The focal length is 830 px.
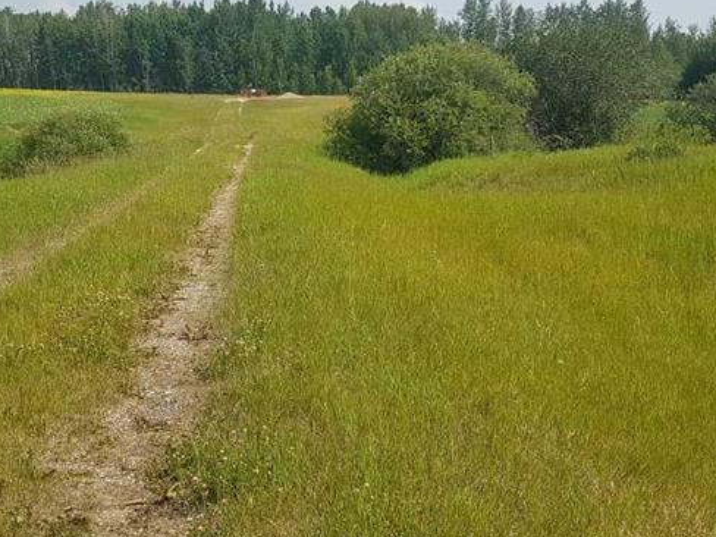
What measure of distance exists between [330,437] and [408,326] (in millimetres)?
3464

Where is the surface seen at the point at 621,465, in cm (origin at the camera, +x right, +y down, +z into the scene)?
(198, 148, 653)

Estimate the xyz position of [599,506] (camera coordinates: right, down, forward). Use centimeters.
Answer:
(156, 154, 563)

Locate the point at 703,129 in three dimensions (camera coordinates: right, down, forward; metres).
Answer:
(14.51, -5.91, 35.31)

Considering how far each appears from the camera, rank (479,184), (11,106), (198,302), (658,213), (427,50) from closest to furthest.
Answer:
1. (198,302)
2. (658,213)
3. (479,184)
4. (427,50)
5. (11,106)

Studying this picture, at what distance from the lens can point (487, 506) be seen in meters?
5.35

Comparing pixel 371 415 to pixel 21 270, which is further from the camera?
pixel 21 270

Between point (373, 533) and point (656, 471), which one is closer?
point (373, 533)

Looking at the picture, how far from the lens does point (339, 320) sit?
9.53m

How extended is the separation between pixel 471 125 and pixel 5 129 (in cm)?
3285

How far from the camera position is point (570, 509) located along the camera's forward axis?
5506mm

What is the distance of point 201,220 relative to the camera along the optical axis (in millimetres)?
17928

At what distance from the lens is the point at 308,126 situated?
61.4m

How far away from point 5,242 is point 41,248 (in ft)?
3.01

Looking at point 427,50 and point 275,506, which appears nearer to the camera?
point 275,506

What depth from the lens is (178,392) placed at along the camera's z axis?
7.59 meters

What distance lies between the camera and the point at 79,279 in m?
11.5

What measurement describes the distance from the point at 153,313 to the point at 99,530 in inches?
207

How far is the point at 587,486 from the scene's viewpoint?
5994 mm

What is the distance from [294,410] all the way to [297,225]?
9511 mm

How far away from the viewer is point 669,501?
601 cm

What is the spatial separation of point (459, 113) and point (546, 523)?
1419 inches

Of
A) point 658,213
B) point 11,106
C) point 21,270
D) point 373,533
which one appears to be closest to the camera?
point 373,533
